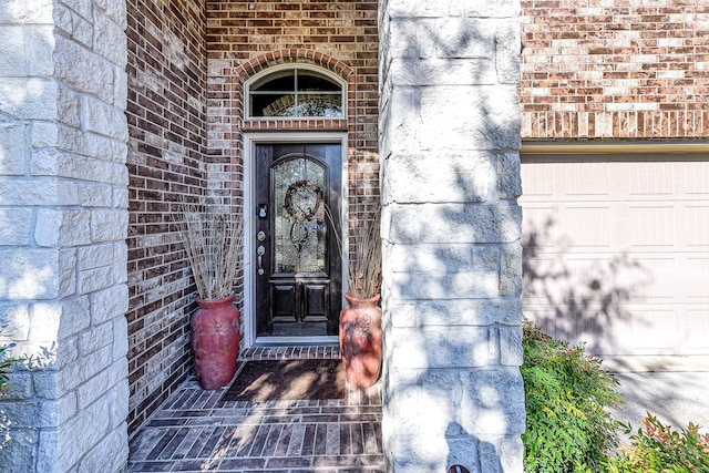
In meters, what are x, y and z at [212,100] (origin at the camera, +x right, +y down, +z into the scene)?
(-1.31, -1.26, 3.31)

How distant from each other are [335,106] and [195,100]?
1262 millimetres

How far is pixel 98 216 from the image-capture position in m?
1.66

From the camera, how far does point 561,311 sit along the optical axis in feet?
11.4

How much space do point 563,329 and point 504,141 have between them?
2829mm

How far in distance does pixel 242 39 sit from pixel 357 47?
1.08 metres

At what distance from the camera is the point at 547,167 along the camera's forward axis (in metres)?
3.44

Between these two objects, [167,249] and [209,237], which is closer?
[167,249]

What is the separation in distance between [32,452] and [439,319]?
64.8 inches

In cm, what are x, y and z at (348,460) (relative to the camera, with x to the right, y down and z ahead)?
(-3, 118, 189)

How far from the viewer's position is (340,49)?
3387 millimetres

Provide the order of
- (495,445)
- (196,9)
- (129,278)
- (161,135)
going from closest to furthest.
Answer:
(495,445), (129,278), (161,135), (196,9)

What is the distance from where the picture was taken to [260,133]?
3484 millimetres

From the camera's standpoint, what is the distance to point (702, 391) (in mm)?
2896

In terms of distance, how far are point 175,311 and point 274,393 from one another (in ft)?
3.12

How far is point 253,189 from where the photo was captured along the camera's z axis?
138 inches

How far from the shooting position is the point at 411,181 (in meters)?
1.39

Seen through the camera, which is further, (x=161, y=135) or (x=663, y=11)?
(x=663, y=11)

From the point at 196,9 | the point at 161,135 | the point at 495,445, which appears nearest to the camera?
the point at 495,445

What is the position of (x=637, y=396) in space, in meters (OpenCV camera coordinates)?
(2.24, 1.26, 2.83)

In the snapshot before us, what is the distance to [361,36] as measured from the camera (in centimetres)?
339

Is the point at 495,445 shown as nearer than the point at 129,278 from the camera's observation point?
Yes

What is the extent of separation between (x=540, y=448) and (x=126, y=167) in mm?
2498
